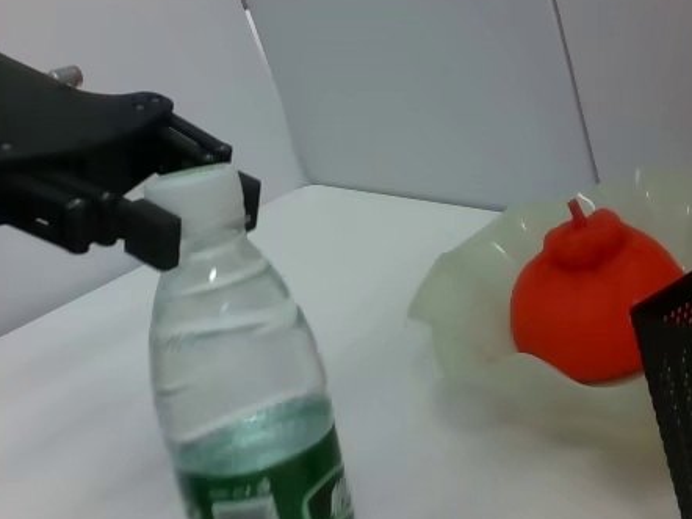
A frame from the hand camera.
The estimated distance from the surface at (481, 13) to the surface at (677, 347) is 407 millimeters.
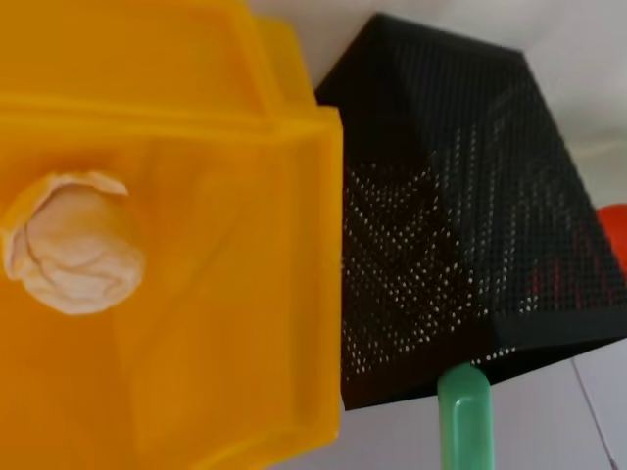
The estimated distance from the surface at (458, 237) to the surface at (493, 152) is 40 millimeters.
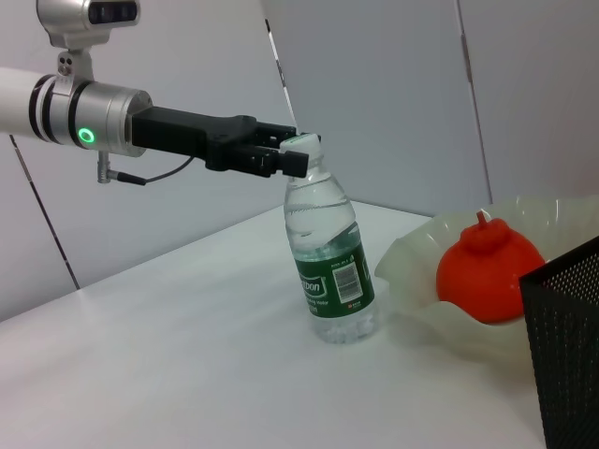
The estimated distance from the surface at (86, 346) to the surface at (557, 177) is 513 millimeters.
